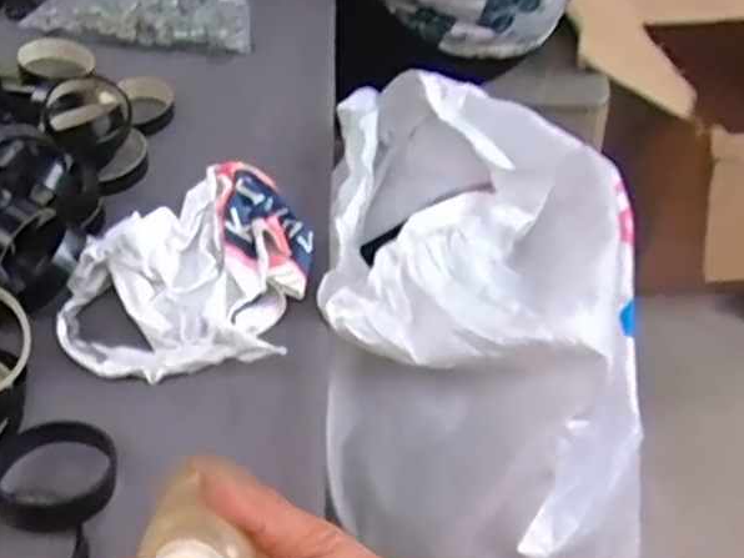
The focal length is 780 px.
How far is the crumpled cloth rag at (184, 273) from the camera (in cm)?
52.6
